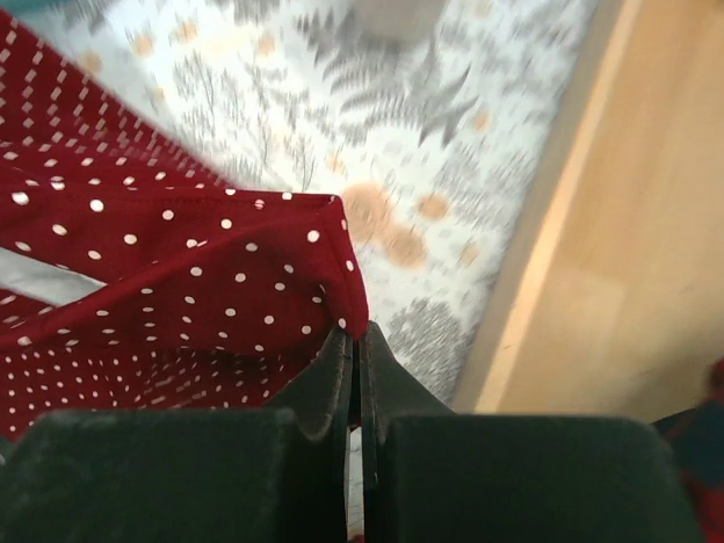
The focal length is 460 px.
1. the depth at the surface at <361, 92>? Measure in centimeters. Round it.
about 36 centimeters
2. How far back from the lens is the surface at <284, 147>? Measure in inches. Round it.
about 14 inches
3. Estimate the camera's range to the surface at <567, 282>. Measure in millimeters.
about 348 millimeters
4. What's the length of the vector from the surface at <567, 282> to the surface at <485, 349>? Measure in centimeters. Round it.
about 9 centimeters
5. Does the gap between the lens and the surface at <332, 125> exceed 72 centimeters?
no
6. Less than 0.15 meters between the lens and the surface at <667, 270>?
no
